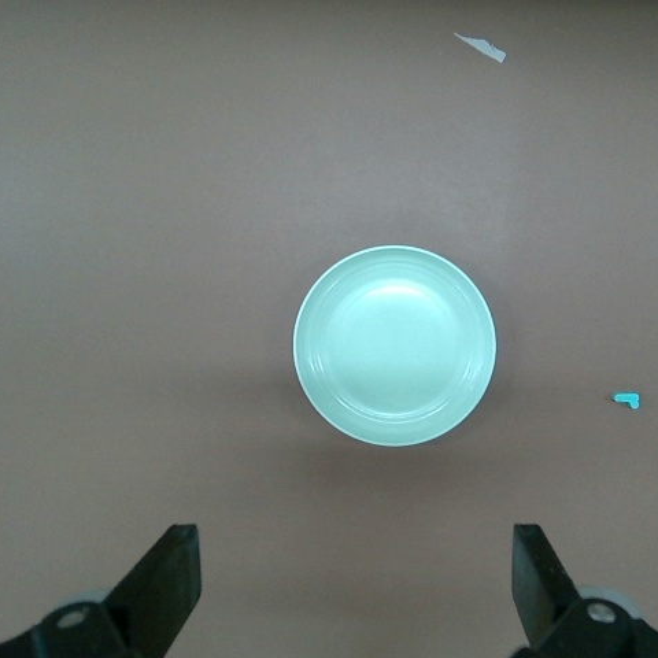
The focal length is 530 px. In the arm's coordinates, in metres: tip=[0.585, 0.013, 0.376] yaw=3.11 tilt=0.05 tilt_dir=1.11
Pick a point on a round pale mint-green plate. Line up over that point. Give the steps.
Round pale mint-green plate: pixel (394, 346)
Where the gripper would land: (388, 347)
Gap right in the image ≈ 0.006 m
Gap up in the image ≈ 0.002 m
Image right, in the arm's axes = (cos(yaw), sin(yaw)) = (cos(3.11), sin(3.11)) = (-1.000, 0.032)
Image up, in the arm's axes = (-sin(yaw), cos(yaw)) = (-0.032, -1.000)
Move = gap right · image right + gap up · image up = 0.006 · (-1.000, 0.032) + 0.002 · (-0.032, -1.000) = (-0.006, -0.002) m
Goal = tip + move = (0.585, 0.013) + (-0.006, -0.002) = (0.579, 0.011) m
Length of the move = √((-0.006)² + (-0.002)²) = 0.006 m
Already lined up (within 0.02 m)? 0.006 < 0.02, so yes
